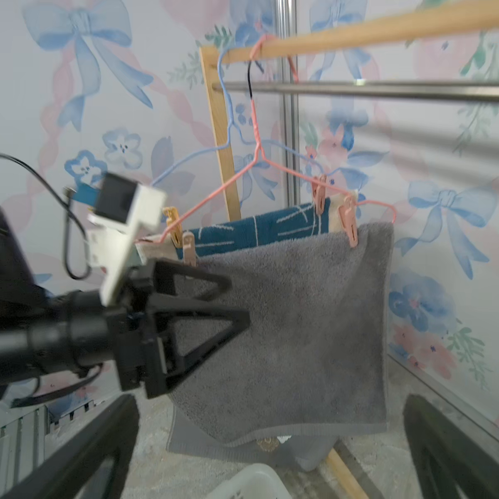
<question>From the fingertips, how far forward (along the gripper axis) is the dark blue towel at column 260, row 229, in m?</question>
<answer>0.338</answer>
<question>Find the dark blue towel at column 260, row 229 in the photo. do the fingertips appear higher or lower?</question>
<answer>lower</answer>
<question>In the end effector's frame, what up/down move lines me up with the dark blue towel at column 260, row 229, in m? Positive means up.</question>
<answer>-0.080</answer>
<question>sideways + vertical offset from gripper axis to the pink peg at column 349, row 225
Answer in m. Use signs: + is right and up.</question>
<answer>0.101, -0.059</answer>
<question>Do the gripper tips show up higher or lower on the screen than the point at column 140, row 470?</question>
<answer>higher</answer>
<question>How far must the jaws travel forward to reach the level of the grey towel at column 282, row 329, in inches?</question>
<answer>10.7</answer>
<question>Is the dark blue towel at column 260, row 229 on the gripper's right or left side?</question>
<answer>left</answer>
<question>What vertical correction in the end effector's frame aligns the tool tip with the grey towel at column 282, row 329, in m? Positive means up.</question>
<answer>-0.208</answer>
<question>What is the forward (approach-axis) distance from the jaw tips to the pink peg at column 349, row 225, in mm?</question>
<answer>304</answer>
